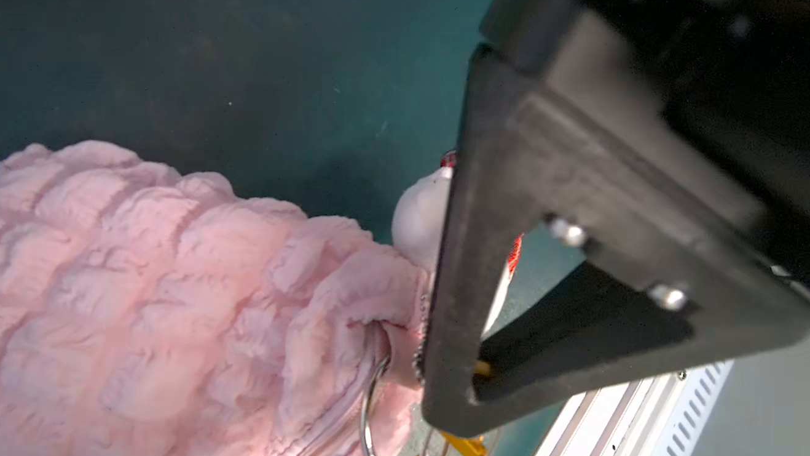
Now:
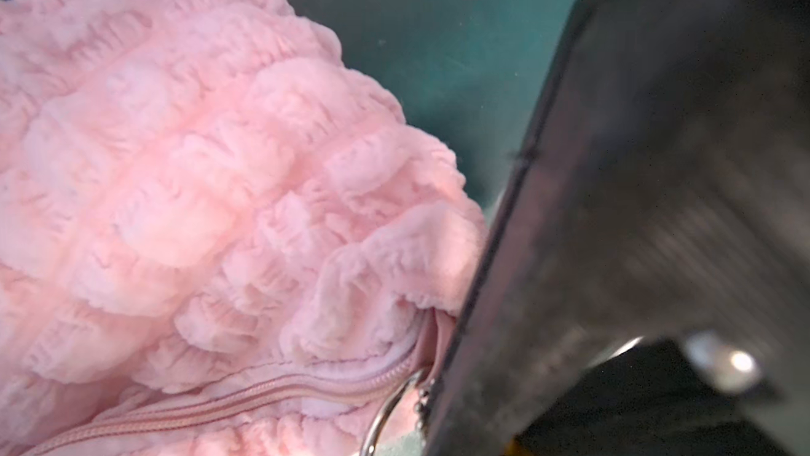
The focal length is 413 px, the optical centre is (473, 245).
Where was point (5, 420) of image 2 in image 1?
out of view
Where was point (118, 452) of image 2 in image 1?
out of view
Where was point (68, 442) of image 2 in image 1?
out of view
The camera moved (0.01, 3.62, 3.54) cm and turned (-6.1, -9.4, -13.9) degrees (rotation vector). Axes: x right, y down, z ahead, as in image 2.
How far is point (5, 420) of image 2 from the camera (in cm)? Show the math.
In image 1: out of view, so can't triangulate
Depth: about 10.9 cm
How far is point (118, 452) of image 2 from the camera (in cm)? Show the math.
In image 1: out of view, so can't triangulate
Depth: about 11.4 cm
